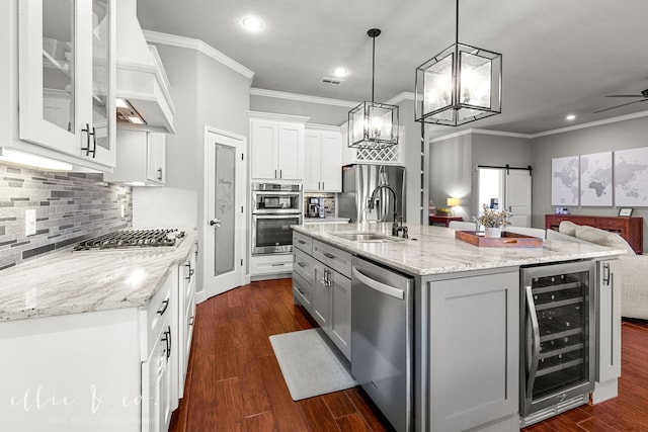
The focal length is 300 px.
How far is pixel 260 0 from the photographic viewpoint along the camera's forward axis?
2793 mm

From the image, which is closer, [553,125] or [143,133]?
[143,133]

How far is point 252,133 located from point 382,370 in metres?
3.66

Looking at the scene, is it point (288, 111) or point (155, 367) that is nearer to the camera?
point (155, 367)

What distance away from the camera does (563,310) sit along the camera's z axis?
1.75 m

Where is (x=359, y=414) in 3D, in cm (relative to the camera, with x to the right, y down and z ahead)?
(21, 115, 174)

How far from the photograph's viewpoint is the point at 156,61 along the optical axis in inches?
68.4

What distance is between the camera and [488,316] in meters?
1.47

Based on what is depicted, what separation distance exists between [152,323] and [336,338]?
1501 mm

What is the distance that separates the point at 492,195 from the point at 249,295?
6759 mm

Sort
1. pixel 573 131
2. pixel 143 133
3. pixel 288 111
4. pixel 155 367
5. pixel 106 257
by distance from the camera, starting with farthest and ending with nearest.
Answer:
pixel 573 131 > pixel 288 111 > pixel 143 133 > pixel 106 257 > pixel 155 367

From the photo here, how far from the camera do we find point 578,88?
479 centimetres

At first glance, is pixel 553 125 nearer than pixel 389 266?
No

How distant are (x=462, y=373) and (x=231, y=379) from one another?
1480mm

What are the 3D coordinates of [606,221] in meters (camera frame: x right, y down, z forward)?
(5.74, 0.10, 6.12)

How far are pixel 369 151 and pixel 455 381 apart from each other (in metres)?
4.11

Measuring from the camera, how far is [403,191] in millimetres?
5094

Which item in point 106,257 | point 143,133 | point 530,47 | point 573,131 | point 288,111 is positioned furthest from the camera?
point 573,131

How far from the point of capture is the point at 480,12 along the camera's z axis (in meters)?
2.92

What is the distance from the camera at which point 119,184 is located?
9.23 ft

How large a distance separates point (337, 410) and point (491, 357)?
918 millimetres

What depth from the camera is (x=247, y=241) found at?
4.38 m

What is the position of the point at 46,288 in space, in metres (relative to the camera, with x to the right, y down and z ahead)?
(-0.95, 0.25, 1.03)
